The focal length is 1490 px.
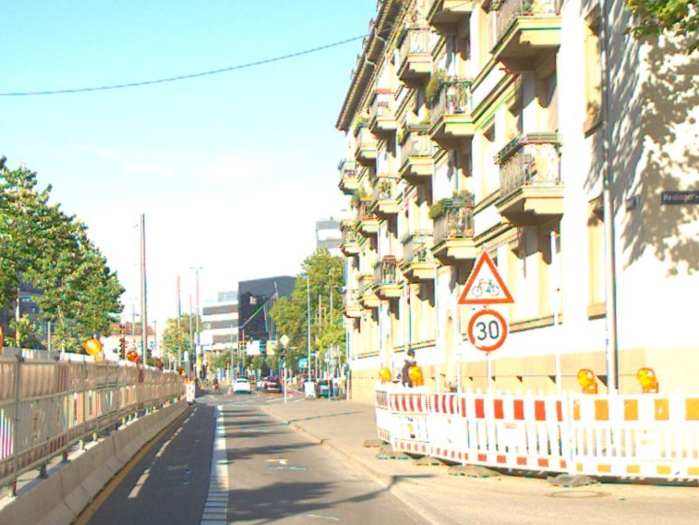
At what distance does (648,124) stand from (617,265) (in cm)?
274

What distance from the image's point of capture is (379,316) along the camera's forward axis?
227 ft

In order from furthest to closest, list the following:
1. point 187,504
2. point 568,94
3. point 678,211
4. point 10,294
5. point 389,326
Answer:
point 389,326 > point 10,294 > point 568,94 > point 678,211 > point 187,504

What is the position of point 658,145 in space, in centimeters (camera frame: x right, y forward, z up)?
(488, 2405, 175)

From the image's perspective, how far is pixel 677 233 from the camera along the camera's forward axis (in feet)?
78.8

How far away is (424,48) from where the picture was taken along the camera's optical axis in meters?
48.8

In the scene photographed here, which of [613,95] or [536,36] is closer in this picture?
[613,95]

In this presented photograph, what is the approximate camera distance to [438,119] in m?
42.4

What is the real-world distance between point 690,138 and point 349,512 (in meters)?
10.4

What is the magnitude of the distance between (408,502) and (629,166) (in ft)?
29.8

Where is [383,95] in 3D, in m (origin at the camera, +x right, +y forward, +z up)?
(1.33, 59.46, 6.23)

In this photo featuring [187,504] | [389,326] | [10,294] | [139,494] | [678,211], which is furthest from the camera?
[389,326]

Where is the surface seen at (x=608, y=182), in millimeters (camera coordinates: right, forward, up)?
(4295, 25274, 1253)

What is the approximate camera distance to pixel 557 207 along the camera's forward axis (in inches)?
1167

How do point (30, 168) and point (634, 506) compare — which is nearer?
point (634, 506)

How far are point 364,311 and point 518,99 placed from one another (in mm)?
42795

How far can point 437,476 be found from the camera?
19.9 meters

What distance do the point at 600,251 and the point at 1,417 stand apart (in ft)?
60.4

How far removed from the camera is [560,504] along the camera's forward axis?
53.7 ft

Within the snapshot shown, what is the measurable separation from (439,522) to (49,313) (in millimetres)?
31404

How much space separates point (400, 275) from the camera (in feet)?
194

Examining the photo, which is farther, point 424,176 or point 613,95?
point 424,176

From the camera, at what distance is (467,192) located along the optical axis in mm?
40459
